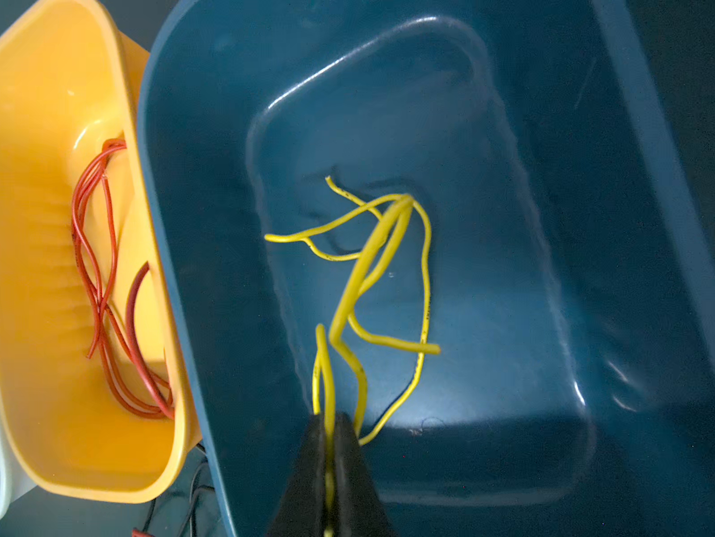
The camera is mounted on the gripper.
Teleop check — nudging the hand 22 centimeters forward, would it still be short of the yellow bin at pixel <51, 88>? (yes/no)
No

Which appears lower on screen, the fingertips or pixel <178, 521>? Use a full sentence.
In the image, pixel <178, 521> appears lower than the fingertips.

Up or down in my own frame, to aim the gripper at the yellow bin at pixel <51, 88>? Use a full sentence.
In the tool frame, pointing straight at the yellow bin at pixel <51, 88> requires the gripper to move up.

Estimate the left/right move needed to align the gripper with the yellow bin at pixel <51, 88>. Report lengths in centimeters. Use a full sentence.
The lateral offset of the yellow bin at pixel <51, 88> from the gripper fingertips is 18.5 centimeters to the left.

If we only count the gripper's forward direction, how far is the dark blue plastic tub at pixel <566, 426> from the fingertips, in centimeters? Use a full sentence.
The forward offset of the dark blue plastic tub at pixel <566, 426> from the gripper's fingertips along the approach axis is 2.2 centimeters.

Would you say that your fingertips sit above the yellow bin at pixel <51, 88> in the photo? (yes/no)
No.

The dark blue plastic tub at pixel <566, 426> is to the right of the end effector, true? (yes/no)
Yes

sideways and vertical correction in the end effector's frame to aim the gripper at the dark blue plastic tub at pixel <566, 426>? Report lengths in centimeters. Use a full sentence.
The sideways and vertical offset from the gripper's axis to the dark blue plastic tub at pixel <566, 426> is 10.3 centimeters to the right and 3.1 centimeters down.

